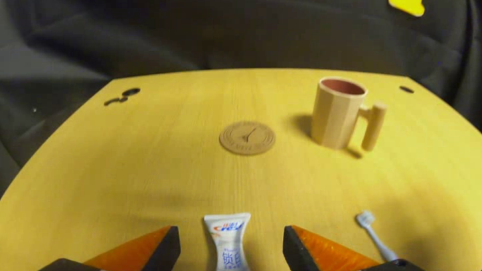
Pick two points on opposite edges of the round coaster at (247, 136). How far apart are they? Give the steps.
True span ≈ 9.4 cm
Opposite edges: (219, 138), (275, 138)
Span in the image = 275 - 219 = 56 px
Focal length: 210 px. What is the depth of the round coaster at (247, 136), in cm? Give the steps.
Distance from the camera = focal length · true span / span in the image = 210 · 9.4 / 56 = 35.2 cm
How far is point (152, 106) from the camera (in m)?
0.473
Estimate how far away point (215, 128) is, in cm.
38.8
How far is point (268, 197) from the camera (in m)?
0.256
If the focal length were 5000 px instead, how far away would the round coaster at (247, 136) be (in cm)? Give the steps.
Distance from the camera = focal length · true span / span in the image = 5000 · 9.4 / 56 = 839.3 cm
